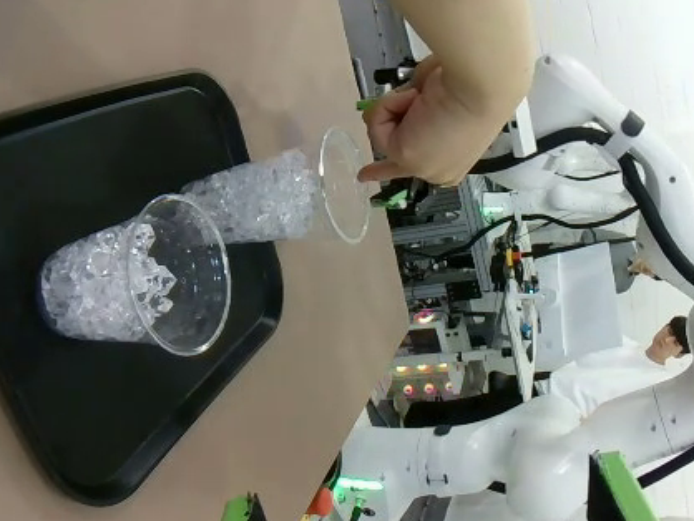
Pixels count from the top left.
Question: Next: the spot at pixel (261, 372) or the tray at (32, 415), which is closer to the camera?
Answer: the tray at (32, 415)

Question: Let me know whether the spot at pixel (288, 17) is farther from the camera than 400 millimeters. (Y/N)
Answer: Y

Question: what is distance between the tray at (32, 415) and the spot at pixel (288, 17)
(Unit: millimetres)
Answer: 574 millimeters

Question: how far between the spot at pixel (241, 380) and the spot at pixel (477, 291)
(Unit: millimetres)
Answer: 2328 millimeters

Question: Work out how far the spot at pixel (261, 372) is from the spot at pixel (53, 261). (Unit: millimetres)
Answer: 290 millimeters

